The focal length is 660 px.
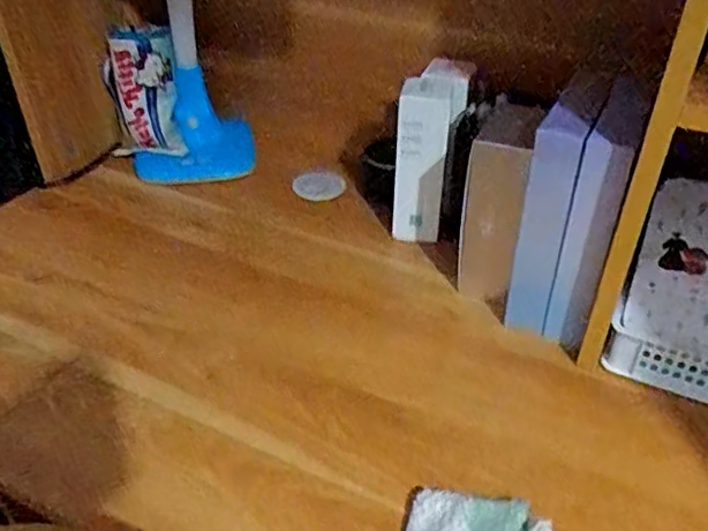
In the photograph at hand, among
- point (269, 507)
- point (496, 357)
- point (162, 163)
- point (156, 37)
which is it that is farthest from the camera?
point (162, 163)

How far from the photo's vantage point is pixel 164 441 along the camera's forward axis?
0.520 meters

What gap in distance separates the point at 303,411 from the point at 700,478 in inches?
12.10

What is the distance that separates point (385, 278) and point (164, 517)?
310mm

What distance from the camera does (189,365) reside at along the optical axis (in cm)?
59.8

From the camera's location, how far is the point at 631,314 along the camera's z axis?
0.558 metres

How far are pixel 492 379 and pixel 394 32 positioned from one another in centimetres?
41.2

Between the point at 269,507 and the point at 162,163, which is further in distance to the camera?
the point at 162,163

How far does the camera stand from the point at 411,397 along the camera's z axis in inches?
22.02

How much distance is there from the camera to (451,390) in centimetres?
56.5

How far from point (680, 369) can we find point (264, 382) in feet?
1.126

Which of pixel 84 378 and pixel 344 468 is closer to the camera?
pixel 344 468

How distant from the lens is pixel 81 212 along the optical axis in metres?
0.769

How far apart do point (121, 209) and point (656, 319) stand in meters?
0.578

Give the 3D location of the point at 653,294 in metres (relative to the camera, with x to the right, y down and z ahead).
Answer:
(0.253, 0.025, 0.559)

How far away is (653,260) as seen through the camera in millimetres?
569

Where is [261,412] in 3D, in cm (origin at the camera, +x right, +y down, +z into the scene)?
(-7.4, 11.8, 53.3)

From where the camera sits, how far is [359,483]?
19.17 inches

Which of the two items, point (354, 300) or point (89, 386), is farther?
point (354, 300)

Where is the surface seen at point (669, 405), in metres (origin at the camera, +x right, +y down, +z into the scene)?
(0.264, 0.117, 0.552)

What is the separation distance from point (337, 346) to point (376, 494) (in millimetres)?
151

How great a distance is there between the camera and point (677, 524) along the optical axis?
463 mm

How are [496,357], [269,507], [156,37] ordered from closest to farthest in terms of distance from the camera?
1. [269,507]
2. [496,357]
3. [156,37]
